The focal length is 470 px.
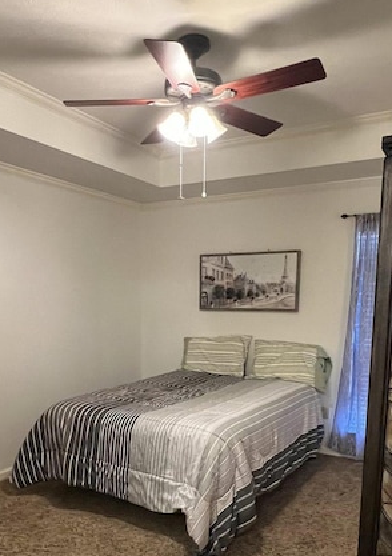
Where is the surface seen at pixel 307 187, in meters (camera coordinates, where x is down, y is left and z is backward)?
(-0.70, -0.95, -4.31)

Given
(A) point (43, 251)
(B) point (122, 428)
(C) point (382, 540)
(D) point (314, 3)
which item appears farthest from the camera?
(A) point (43, 251)

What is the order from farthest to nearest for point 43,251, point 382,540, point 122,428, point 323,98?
point 43,251 > point 323,98 > point 122,428 > point 382,540

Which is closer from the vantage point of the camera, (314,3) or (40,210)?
(314,3)

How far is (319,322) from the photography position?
4.19 m

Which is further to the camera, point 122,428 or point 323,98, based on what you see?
point 323,98

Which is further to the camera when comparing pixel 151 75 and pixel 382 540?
pixel 151 75

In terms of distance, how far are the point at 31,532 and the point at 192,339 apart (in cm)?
240

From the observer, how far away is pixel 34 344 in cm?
376

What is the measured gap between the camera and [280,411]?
3.20 meters

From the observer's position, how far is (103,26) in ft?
8.21

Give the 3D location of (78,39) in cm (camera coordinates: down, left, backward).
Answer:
(-112, 59, -262)

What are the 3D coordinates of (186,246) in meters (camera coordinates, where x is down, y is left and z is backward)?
(-0.25, 0.11, -4.88)

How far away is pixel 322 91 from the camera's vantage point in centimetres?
318

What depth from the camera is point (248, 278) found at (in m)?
4.49

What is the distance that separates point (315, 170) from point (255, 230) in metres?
0.86

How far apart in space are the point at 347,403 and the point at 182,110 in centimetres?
266

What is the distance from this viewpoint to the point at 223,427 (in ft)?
8.53

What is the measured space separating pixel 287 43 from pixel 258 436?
2.13 meters

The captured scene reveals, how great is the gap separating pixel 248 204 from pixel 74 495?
294cm

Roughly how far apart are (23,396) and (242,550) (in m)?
2.13

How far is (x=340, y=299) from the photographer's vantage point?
13.5ft

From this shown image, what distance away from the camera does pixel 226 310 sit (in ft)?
15.1
